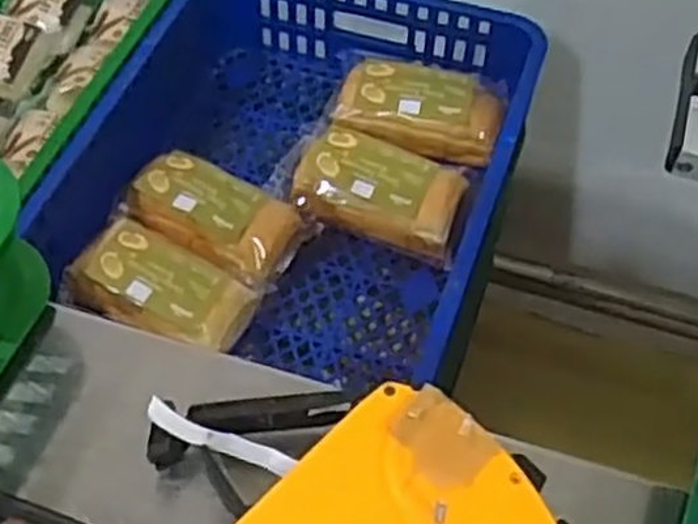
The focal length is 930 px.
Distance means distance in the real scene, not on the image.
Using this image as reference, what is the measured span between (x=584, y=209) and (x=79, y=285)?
0.962 m

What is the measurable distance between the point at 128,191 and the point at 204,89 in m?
0.214

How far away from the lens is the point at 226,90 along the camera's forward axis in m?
1.166

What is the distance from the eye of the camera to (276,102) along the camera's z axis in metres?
1.158

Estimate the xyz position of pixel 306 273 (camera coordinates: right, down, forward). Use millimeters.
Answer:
(-46, 13, 1007)

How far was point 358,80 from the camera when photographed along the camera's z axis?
1086 mm

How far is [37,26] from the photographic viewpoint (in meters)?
1.136

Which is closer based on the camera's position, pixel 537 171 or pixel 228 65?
pixel 228 65

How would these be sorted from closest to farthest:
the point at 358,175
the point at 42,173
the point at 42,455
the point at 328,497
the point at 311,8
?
the point at 328,497 < the point at 42,455 < the point at 42,173 < the point at 358,175 < the point at 311,8

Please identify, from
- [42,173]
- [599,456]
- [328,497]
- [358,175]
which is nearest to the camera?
[328,497]

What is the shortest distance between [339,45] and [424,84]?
12.6 centimetres

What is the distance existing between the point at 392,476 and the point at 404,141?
2.139ft

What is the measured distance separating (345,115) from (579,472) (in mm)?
600

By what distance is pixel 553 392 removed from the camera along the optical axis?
4.742 feet

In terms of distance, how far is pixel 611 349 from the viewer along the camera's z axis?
141.3 cm

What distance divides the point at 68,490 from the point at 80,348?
9.0 centimetres

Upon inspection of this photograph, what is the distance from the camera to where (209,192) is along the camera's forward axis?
966mm

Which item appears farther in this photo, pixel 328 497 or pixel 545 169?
pixel 545 169

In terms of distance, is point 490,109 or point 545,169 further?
point 545,169

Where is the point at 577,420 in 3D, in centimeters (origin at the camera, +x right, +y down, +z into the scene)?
(34.6, 24.1, 143.1)

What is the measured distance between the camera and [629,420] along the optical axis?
139.0 cm

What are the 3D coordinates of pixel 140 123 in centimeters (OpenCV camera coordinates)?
(-23.3, -15.5, 103.0)

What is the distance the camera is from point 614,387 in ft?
4.618
